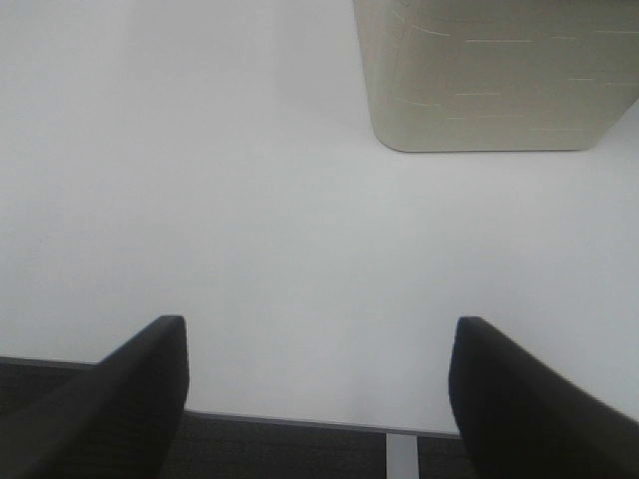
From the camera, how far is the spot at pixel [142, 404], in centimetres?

9.2 cm

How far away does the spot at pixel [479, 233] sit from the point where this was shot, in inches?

16.0 in

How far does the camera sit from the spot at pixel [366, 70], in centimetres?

45.3 cm

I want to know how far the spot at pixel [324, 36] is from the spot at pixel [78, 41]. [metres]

0.243 m

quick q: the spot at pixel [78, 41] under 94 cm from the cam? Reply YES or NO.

YES

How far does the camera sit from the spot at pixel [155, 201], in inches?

15.9 in

